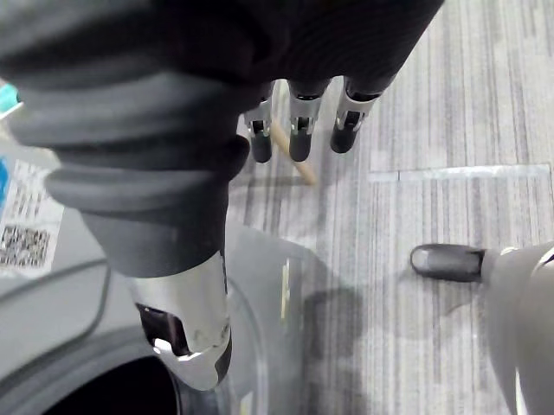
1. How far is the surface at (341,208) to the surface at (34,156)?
About 53.8 centimetres apart.
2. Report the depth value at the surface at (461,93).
That's 55.0 centimetres.
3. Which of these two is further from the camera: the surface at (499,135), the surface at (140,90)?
The surface at (499,135), by depth.
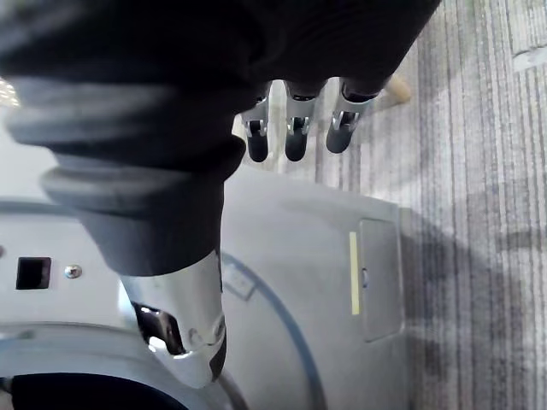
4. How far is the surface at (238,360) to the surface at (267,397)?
About 4.6 centimetres apart.
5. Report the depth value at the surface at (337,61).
That's 6.7 centimetres.
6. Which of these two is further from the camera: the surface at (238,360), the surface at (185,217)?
The surface at (238,360), by depth.
